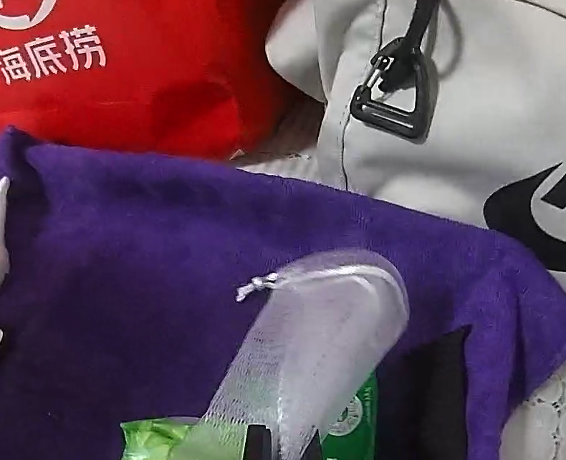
Of the spot at pixel (510, 376) and the spot at pixel (400, 375), which is a longer way from the camera?
The spot at pixel (400, 375).
Is the spot at pixel (395, 436) or the spot at pixel (128, 241) the nearer one?
The spot at pixel (395, 436).
How far back from the lens is the spot at pixel (198, 107)? A rough figure will do.
9 in.
Estimate the distance from the camera to the spot at pixel (471, 158). A rough figure will do.
6 in.
How far is the spot at pixel (375, 387) from me, looking through this camera? A rough figure will do.
6 in.
